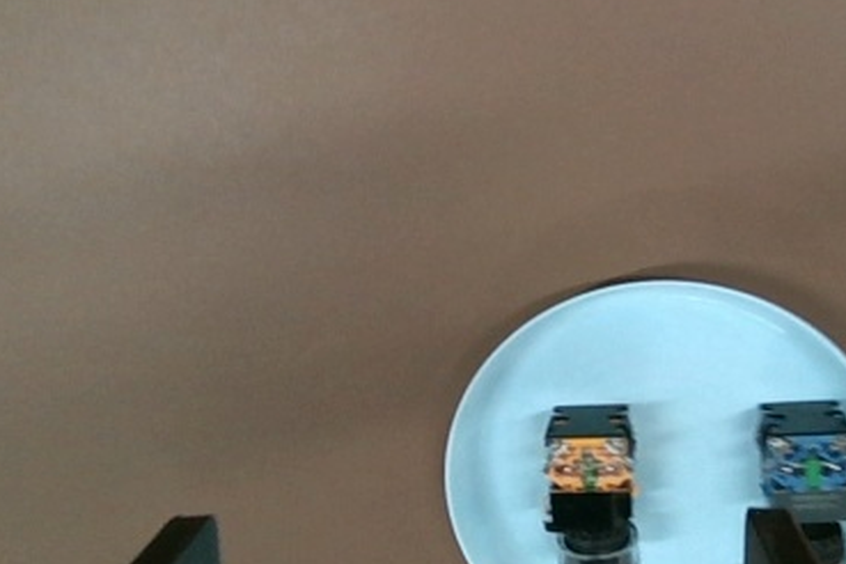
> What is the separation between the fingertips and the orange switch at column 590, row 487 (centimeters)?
19.5 cm in a straight line.
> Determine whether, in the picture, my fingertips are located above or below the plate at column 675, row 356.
The fingertips appear below the plate at column 675, row 356 in the picture.
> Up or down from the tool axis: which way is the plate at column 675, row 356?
Shift down.
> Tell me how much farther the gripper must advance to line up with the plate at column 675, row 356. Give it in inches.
Around 7.7 in forward.
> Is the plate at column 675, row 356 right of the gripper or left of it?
Looks like right.
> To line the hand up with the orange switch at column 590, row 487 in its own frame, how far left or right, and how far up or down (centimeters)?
It's 2.8 cm right and 6.9 cm down.
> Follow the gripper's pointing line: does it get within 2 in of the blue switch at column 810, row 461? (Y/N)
N
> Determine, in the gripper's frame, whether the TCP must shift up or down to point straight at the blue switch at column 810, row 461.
You'd move down.
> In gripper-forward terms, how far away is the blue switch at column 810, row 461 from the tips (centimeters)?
Estimated 17.1 cm.
